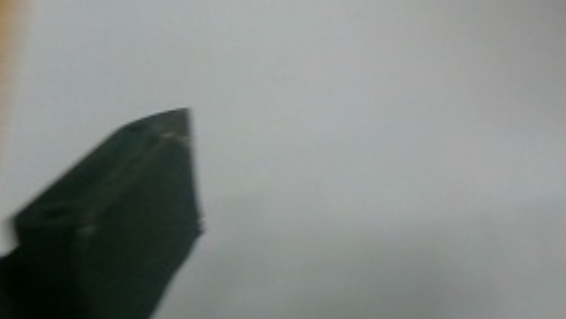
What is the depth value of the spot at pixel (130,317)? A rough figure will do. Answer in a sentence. Measured from the camera, the spot at pixel (130,317) is 8 centimeters away.
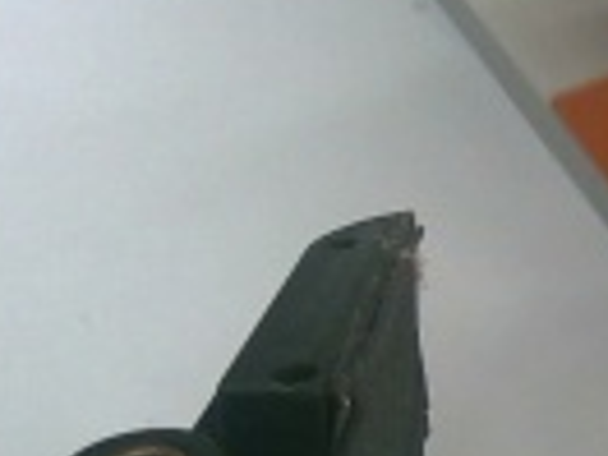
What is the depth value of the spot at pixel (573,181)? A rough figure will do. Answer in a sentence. Measured from the camera, the spot at pixel (573,181) is 27 centimeters away.
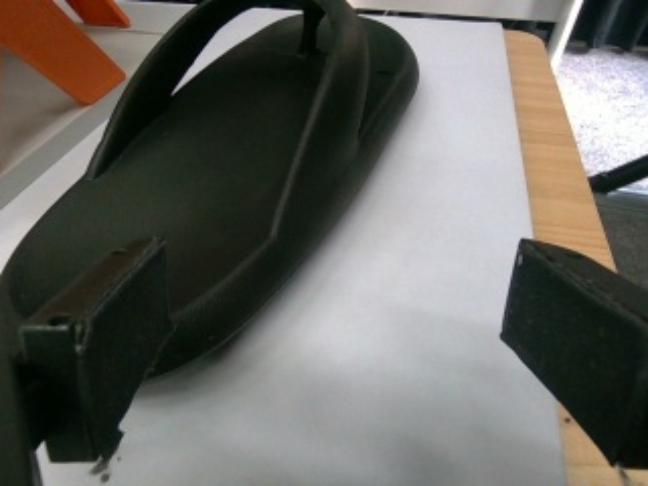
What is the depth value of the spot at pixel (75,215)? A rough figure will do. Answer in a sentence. Measured from the camera, the spot at pixel (75,215) is 15 centimeters away.
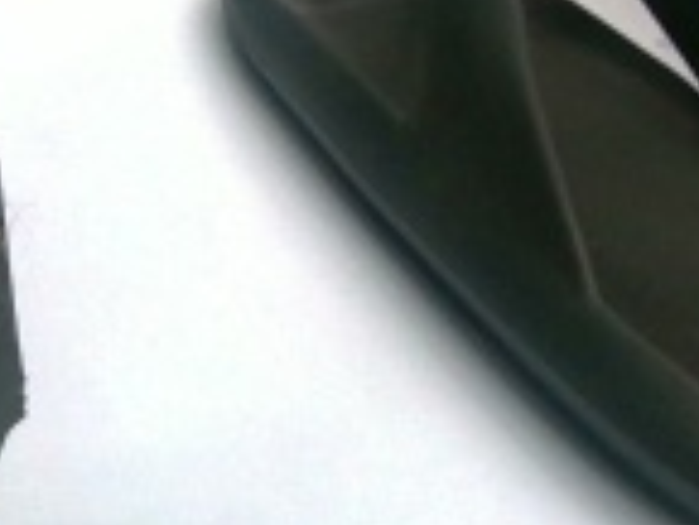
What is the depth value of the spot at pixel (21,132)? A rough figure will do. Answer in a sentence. Measured from the camera, the spot at pixel (21,132) is 26 centimeters away.
